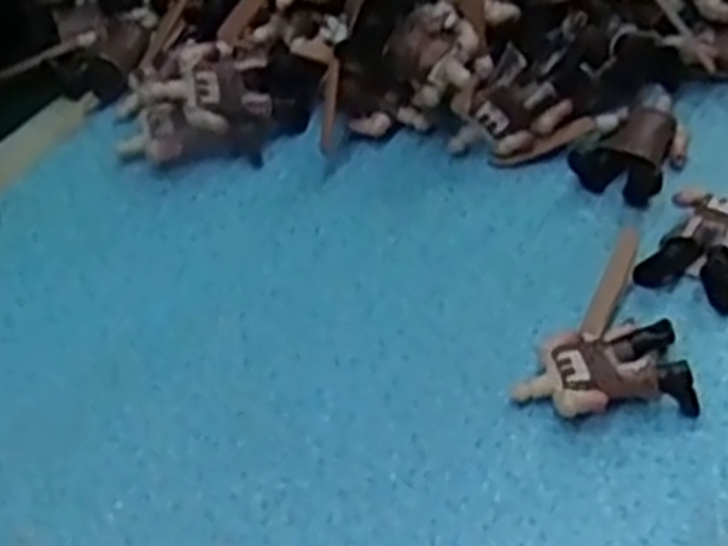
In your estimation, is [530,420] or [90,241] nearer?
[530,420]

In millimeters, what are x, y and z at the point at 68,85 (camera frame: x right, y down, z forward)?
(-134, -85, 485)

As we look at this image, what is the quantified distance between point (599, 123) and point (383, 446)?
0.17 metres

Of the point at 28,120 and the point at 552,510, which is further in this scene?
the point at 28,120

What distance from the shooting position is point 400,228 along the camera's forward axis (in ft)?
1.41

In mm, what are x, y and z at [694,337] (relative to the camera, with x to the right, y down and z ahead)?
(120, 24, 384)

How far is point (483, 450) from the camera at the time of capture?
0.36 m

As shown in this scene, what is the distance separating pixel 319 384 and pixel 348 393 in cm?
1.1

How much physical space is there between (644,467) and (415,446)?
7.7cm

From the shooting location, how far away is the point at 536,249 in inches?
16.50

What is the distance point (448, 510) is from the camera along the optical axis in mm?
348

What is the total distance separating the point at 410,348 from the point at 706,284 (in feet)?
0.36

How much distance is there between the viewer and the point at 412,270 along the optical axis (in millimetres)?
417

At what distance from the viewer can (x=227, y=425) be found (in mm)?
373

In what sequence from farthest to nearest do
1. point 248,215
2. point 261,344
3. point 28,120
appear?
point 28,120
point 248,215
point 261,344

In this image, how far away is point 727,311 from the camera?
38.7cm

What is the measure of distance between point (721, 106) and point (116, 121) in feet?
0.87

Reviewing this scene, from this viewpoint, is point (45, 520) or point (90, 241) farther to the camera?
point (90, 241)

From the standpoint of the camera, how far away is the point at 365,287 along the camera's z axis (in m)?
0.41

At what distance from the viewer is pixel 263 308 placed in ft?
1.34

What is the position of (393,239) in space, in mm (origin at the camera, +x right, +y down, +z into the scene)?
(12, -13, 427)

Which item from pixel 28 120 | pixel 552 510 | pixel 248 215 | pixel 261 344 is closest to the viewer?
pixel 552 510

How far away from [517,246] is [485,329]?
4.4 cm
